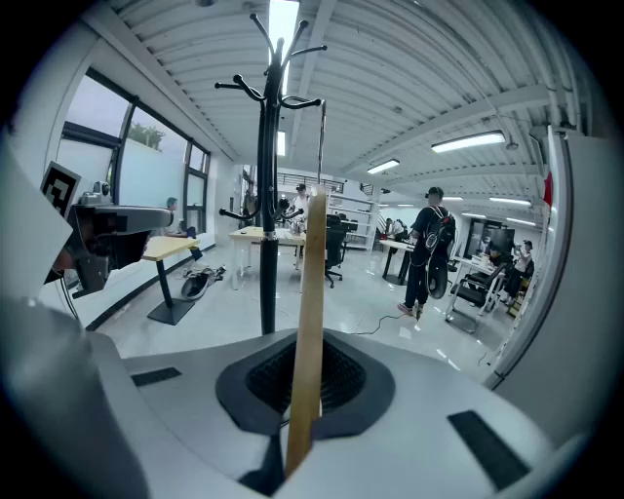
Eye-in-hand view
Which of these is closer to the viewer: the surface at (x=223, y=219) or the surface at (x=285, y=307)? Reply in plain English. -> The surface at (x=285, y=307) is in front.
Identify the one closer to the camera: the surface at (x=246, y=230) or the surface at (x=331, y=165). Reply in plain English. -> The surface at (x=246, y=230), by the look of it.
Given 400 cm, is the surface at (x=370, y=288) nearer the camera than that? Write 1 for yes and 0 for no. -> 1
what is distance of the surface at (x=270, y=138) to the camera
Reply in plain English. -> Somewhere near 31 cm.
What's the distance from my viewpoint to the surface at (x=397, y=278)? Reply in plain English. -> 287 cm or so.
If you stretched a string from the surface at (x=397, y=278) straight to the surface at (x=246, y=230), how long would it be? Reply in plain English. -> About 302 cm apart.
